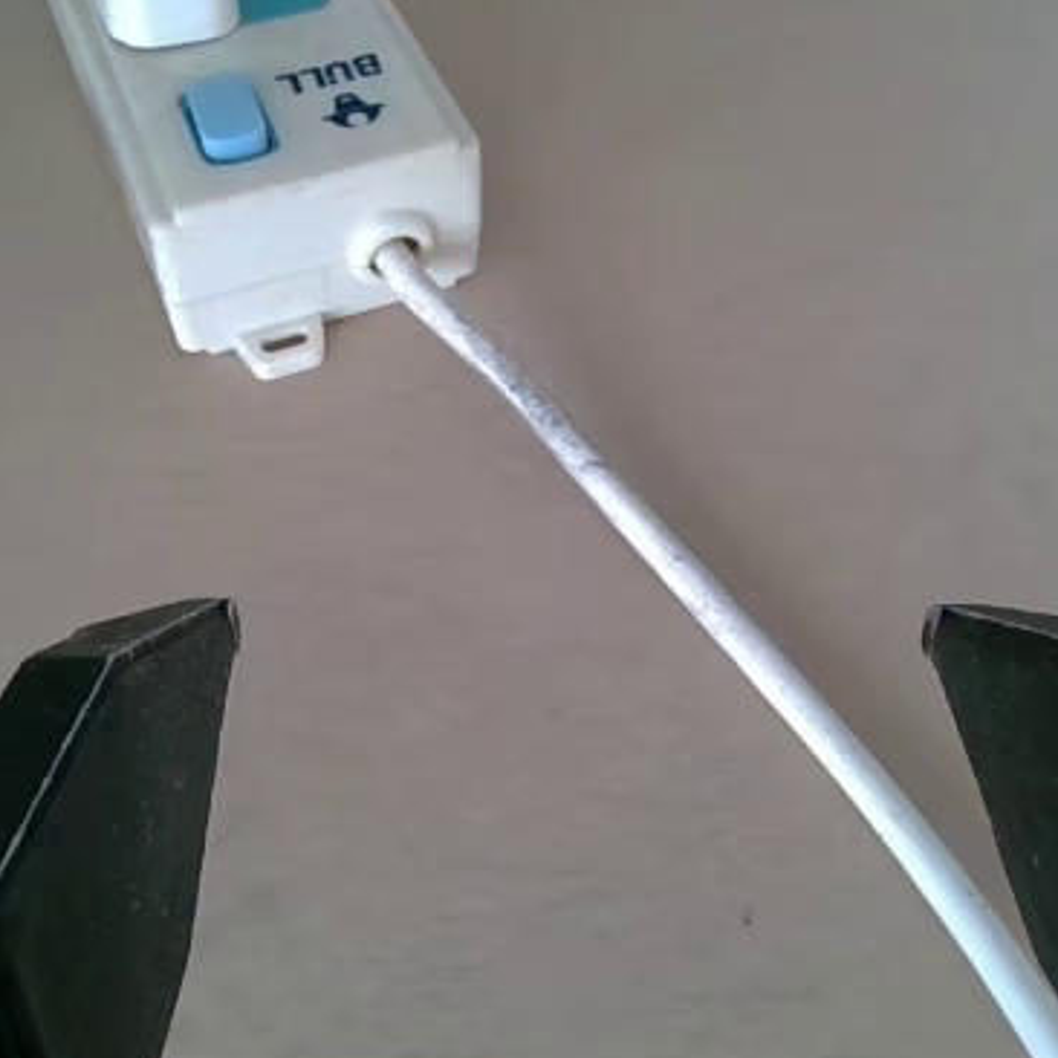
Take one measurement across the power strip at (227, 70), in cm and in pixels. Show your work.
Real size ~ 6.1 cm
Edges: (99, 119), (391, 9)
Size in pixels = sqrt((391 - 99)**2 + (119 - 9)**2) = 312 px
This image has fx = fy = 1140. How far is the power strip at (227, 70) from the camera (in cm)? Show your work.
Distance = focal length * real size / size in pixels = 1140 * 6.1 / 312 = 22.3 cm
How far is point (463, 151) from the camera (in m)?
0.208
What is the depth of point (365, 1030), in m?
0.169
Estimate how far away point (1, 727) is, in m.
0.071
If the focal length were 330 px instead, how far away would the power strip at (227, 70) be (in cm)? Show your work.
Distance = focal length * real size / size in pixels = 330 * 6.1 / 312 = 6.5 cm
